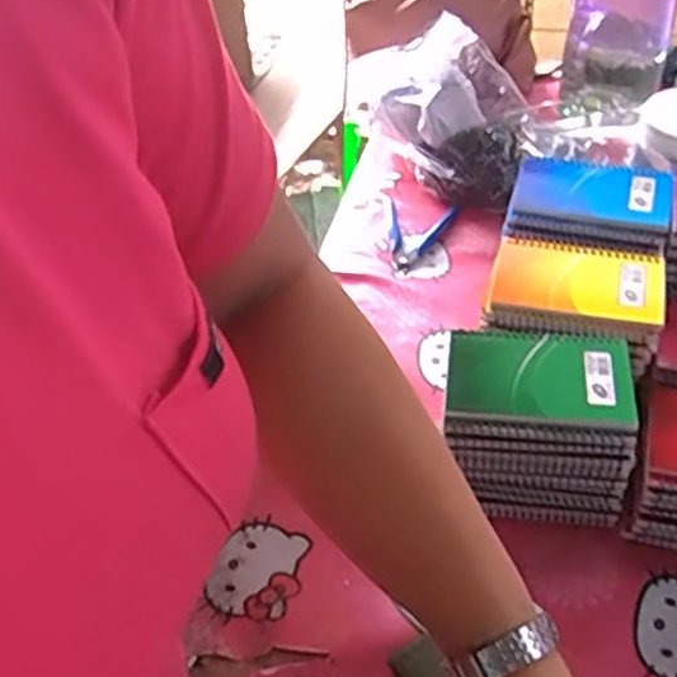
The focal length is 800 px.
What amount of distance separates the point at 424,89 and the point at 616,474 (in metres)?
0.519

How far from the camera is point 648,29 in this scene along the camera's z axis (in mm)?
968

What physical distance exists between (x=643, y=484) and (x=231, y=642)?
0.318 metres

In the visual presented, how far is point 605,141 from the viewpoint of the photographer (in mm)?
866

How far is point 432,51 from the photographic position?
36.17 inches

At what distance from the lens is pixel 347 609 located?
587mm

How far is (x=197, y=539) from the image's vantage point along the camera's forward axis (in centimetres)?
27.2

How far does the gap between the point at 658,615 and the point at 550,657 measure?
25.3 cm

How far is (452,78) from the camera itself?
0.933 m

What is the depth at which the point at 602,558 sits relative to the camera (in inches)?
23.78

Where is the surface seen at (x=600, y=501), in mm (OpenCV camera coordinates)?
(198, 123, 593)

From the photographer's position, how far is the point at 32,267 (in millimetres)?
210

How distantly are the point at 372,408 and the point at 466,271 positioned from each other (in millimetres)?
485

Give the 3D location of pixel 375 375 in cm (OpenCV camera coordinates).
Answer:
(1.9, 1.8, 38.8)

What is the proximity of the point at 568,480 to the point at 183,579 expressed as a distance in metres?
0.376

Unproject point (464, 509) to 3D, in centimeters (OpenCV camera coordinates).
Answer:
(6.1, 8.2, 37.9)

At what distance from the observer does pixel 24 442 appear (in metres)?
0.209

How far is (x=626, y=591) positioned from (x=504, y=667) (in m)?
0.273
